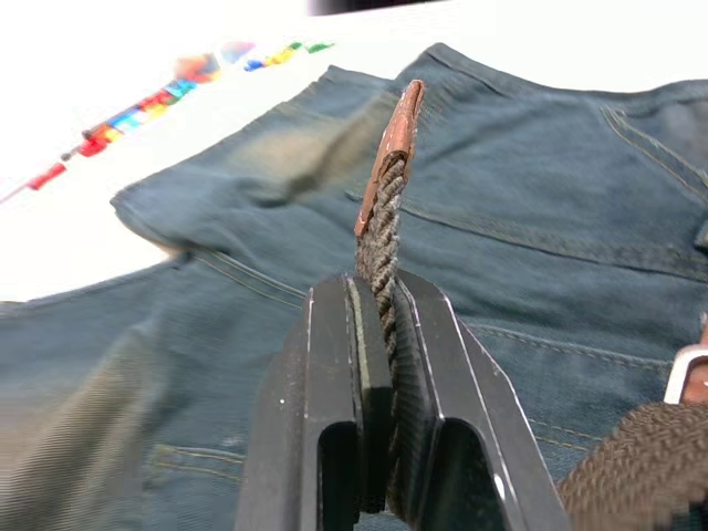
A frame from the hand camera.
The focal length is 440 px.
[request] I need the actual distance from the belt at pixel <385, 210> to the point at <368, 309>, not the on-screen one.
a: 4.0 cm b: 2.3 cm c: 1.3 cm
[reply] b
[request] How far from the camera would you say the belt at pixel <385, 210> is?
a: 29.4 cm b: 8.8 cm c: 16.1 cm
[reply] b
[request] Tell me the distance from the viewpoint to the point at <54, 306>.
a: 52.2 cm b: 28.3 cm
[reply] b
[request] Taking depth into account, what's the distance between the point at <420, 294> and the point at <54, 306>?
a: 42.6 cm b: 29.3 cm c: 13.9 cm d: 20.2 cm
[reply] b
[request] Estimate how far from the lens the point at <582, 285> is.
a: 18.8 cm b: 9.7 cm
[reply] a
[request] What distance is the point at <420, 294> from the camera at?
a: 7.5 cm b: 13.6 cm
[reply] a
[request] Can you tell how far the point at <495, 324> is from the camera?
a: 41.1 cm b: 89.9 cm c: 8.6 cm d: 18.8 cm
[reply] d
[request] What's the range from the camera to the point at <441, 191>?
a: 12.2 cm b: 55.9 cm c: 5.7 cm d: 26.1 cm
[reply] d
